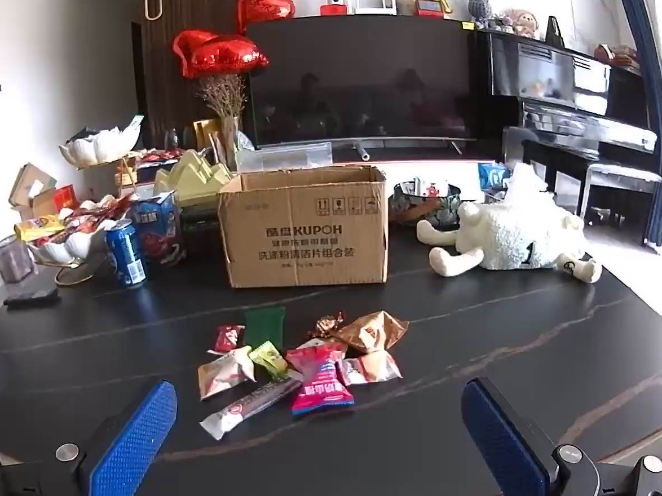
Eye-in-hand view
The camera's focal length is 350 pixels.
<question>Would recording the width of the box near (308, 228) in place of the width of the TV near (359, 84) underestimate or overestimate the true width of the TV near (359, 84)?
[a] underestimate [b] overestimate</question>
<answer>[a] underestimate</answer>
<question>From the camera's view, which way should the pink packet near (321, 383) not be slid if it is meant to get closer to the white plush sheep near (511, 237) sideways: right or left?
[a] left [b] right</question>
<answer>[a] left</answer>
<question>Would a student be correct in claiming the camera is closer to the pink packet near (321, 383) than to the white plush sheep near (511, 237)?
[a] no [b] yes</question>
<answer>[b] yes</answer>
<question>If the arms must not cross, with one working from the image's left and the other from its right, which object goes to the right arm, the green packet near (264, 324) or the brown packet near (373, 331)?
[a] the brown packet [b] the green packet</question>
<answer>[a] the brown packet</answer>
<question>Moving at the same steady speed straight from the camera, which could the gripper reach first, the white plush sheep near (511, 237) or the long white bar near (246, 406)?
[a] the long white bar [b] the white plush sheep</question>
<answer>[a] the long white bar</answer>
